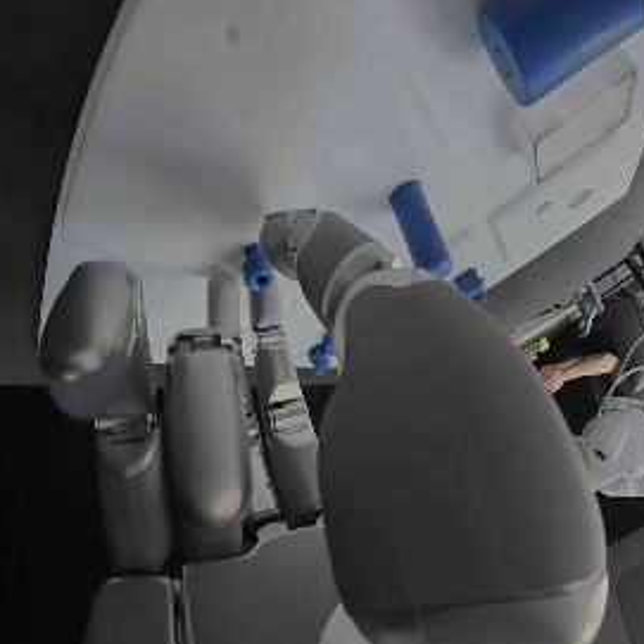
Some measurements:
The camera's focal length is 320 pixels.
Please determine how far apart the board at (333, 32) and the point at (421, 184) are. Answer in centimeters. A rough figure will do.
8 centimeters
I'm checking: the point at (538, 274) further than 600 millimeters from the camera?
no
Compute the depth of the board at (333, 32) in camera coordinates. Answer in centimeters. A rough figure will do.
I'd say 8 centimeters.
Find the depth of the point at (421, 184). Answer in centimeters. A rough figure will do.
Maybe 14 centimeters.
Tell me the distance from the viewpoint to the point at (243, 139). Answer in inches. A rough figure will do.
Roughly 4 inches from the viewpoint.
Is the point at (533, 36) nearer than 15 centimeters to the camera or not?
yes
